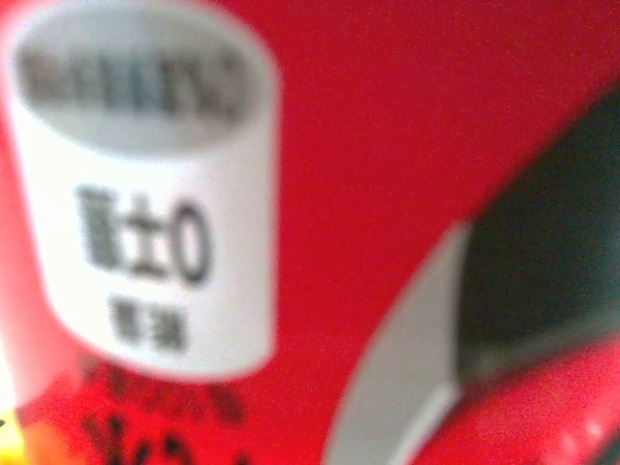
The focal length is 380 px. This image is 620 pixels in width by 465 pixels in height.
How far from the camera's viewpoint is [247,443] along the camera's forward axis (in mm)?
56

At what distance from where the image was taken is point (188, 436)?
0.187ft
